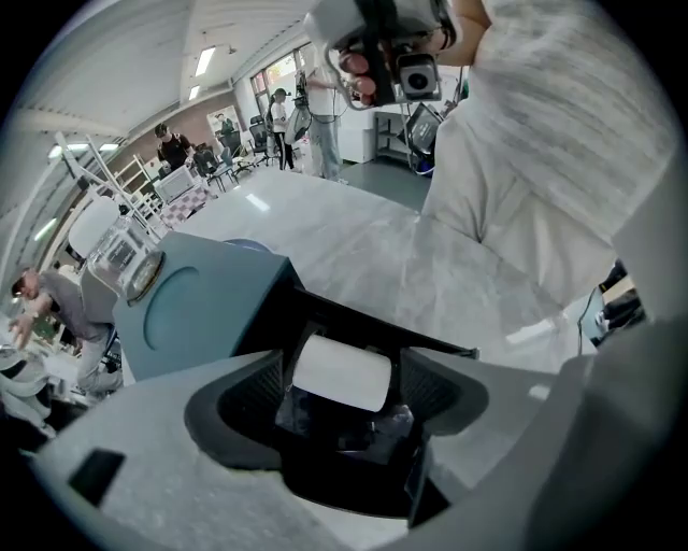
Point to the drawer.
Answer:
(324, 319)

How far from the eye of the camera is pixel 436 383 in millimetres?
56

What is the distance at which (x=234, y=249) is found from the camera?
12.7 cm

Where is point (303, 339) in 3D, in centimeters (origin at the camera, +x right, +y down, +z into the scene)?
(-5.2, 8.6, 19.0)

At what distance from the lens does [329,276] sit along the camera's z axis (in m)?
0.239

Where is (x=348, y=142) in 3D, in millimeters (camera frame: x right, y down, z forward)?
(51, -2147, 2300)

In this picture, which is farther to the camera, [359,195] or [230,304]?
[359,195]

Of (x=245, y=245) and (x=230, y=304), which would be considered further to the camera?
(x=245, y=245)

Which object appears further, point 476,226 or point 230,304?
point 476,226

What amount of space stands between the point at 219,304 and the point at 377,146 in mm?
3246

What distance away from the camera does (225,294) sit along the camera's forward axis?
0.102 meters

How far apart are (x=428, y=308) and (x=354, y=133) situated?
2.983m

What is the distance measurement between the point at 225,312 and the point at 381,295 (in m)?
0.179

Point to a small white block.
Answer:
[341, 370]

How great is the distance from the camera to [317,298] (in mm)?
118

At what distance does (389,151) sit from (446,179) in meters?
2.864

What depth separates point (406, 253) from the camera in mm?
256

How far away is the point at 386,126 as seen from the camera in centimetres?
210.6

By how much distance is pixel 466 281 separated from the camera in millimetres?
220
